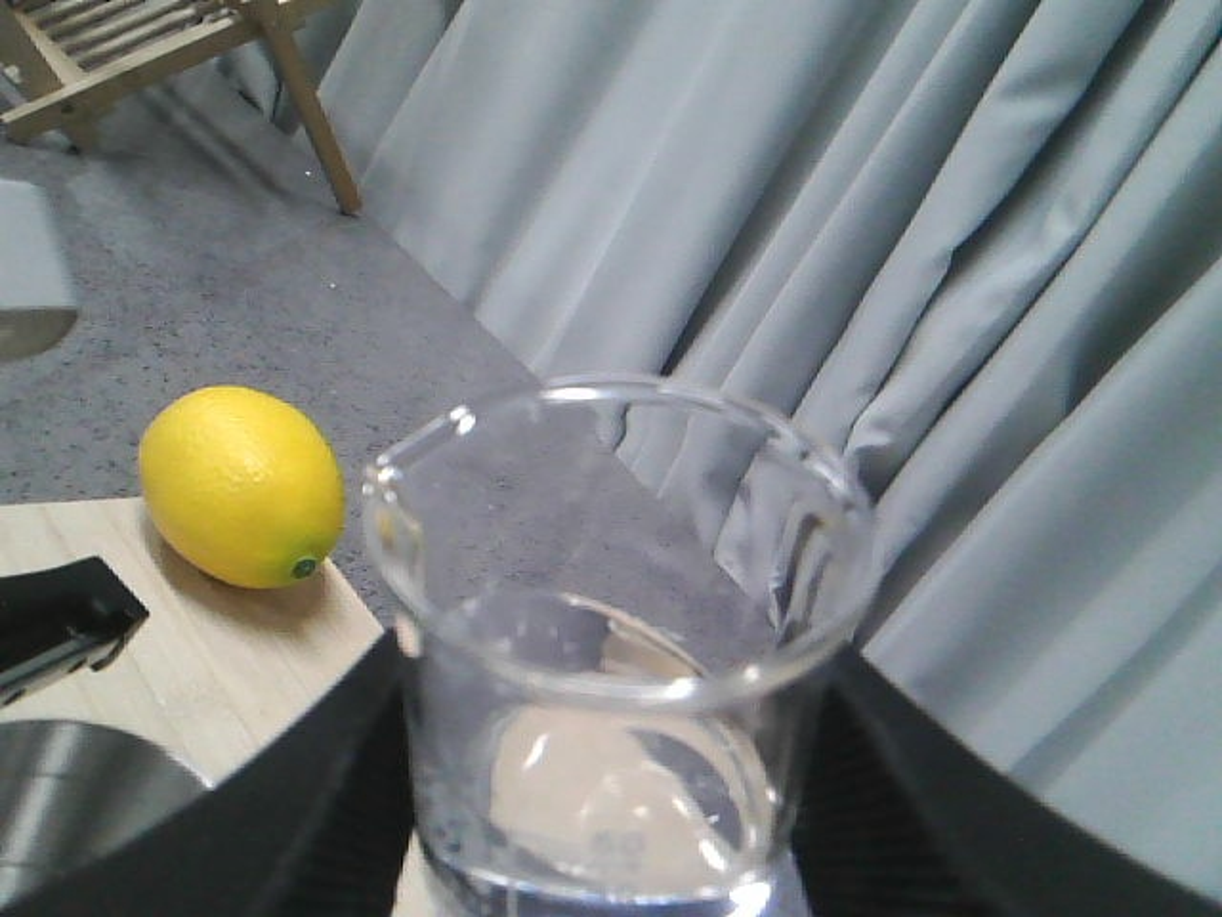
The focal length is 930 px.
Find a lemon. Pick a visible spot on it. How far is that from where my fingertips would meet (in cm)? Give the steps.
Where the fingertips would meet: at (623, 692), depth ≈ 11.7 cm
Lemon: at (239, 472), depth ≈ 31.8 cm
Ahead = object depth - fingertip depth = 31.8 - 11.7 = 20.1 cm
Right of the fingertips ≈ -12.9 cm
Down from the fingertips ≈ -2.0 cm
Straight-line distance = √(ahead² + right² + down²) = √(20.1² + (-12.9)² + (-2.0)²) = 24.0 cm
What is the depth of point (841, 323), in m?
0.623
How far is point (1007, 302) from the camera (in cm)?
53.5
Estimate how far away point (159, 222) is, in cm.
62.5
